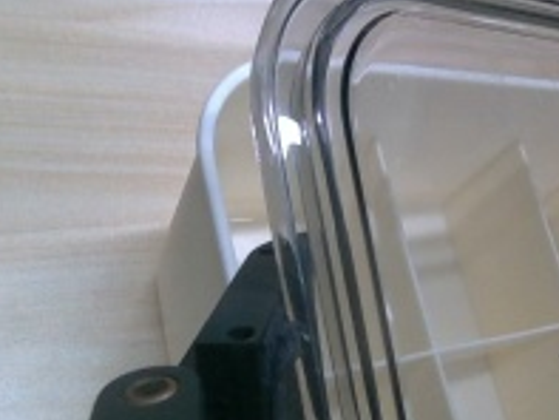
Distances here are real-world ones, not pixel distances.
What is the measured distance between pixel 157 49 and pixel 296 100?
0.140 m

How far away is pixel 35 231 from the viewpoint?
0.600ft

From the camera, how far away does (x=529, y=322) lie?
194 millimetres

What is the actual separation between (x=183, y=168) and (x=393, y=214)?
7.4 centimetres

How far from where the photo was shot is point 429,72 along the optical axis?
155 mm

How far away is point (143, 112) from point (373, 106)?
0.082 meters

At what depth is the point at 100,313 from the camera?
0.590ft

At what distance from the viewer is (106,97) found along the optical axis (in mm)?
207

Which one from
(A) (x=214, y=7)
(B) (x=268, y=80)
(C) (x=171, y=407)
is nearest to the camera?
(C) (x=171, y=407)

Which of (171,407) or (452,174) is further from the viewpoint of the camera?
(452,174)

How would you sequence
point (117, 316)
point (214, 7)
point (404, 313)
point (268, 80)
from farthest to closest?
point (214, 7), point (117, 316), point (404, 313), point (268, 80)

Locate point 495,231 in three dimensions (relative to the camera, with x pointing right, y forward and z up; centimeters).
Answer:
(7.6, 20.9, -0.7)

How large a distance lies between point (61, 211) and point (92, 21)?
2.69 inches

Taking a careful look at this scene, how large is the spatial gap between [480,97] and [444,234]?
0.238 ft

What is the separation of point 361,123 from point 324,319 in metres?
0.095

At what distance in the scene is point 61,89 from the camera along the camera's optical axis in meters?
0.203

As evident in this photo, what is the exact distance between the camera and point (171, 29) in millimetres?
227

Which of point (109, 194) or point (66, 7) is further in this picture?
point (66, 7)

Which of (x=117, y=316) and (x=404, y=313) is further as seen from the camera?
(x=117, y=316)

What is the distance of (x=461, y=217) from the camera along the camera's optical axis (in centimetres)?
22.5

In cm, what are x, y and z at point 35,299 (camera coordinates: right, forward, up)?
(-6.3, 17.6, -2.4)

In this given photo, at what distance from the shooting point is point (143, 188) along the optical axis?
0.653 feet

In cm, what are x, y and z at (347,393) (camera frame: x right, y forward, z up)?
(0.9, 8.1, -2.4)
